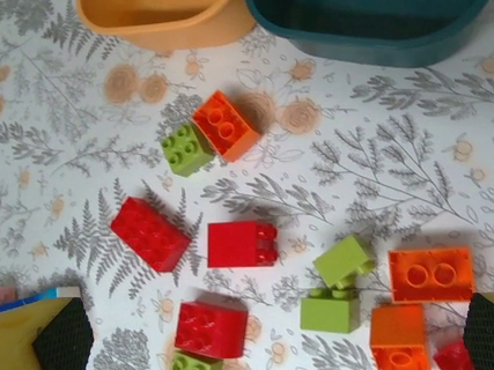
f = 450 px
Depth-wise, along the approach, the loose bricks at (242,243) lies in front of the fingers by one hundred eighty-three millimetres.
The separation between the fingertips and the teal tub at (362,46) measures two hundred ten millimetres.
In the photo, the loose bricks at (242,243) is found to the left of the gripper.
